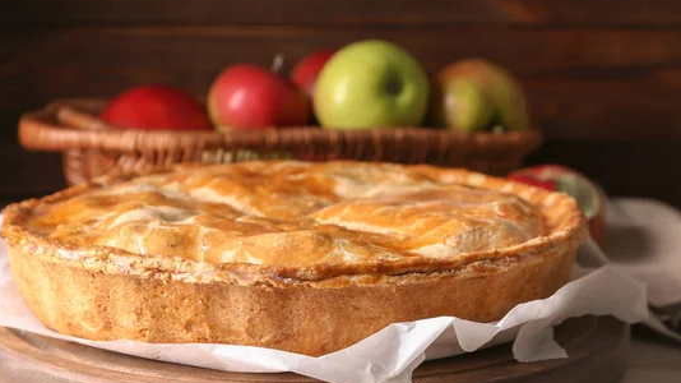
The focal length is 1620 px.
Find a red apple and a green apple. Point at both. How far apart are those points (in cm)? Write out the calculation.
Red apple: at (156, 110), depth: about 104.5 cm
Green apple: at (371, 88), depth: about 103.4 cm
Offset in the image plane: about 14.0 cm
Depth offset = 104.5 - 103.4 = 1.1 cm
Total distance = sqrt(offset in the image plane^2 + depth offset^2) = sqrt(14.0^2 + 1.1^2) = 14.0 cm
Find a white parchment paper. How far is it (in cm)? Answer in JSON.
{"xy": [342, 364], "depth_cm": 69.4}
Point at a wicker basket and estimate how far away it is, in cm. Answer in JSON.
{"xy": [241, 146], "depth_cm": 98.0}
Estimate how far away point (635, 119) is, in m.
1.302
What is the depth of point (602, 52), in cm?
129.0
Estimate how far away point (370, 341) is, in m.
0.697
